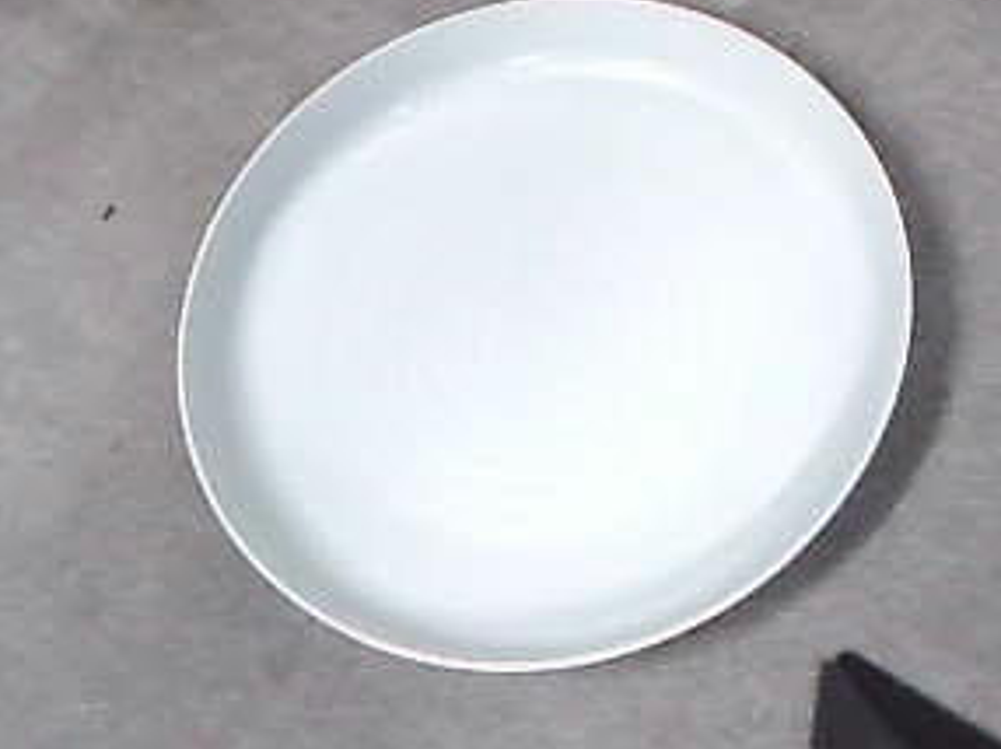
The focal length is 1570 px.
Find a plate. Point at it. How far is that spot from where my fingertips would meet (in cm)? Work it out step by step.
Where the fingertips would meet: pixel (344, 710), depth ≈ 12.3 cm
Plate: pixel (551, 302), depth ≈ 40.7 cm
Forward = object depth - fingertip depth = 40.7 - 12.3 = 28.4 cm
Right of the fingertips ≈ 5.6 cm
Down from the fingertips ≈ -3.7 cm
Total distance = √(forward² + right² + down²) = √(28.4² + 5.6² + (-3.7)²) = 29.2 cm
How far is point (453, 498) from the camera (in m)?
0.394
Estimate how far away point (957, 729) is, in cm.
10.7
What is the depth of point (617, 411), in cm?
39.0
